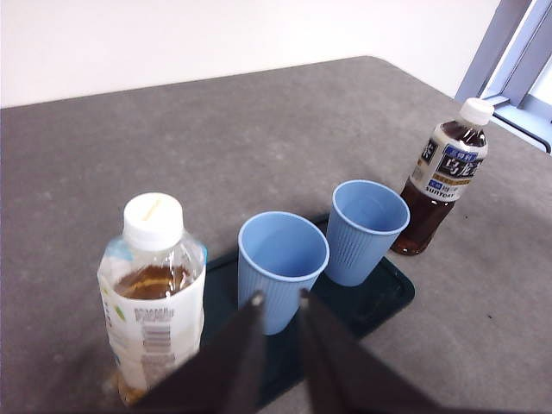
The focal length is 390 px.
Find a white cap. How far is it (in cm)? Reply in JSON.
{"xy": [153, 224], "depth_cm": 20.7}
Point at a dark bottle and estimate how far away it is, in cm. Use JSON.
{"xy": [453, 154], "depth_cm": 41.2}
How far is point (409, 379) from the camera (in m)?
0.396
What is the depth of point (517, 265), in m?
0.554
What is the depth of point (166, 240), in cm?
21.3
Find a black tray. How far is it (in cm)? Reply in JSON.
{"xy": [363, 306], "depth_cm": 44.6}
